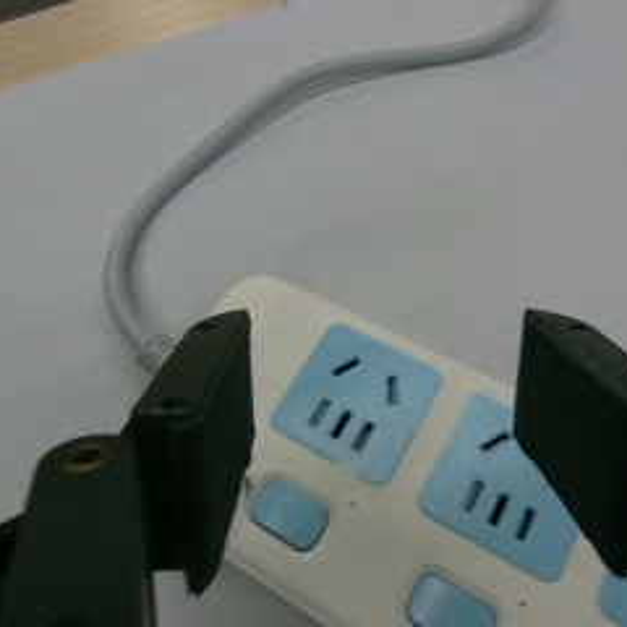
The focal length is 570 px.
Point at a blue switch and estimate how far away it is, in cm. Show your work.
Position in the image: (288, 513)
Edges: (260, 494), (321, 534)
Apparent size = √((321 - 260)² + (534 - 494)²) = 73 px
Physical size ≈ 1.7 cm
Distance from the camera = focal length · physical size / apparent size = 570 · 1.7 / 73 = 13.3 cm
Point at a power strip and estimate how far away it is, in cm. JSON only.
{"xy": [403, 529], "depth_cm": 12.9}
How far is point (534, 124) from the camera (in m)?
0.225
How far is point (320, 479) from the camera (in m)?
0.136
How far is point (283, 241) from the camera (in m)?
0.207
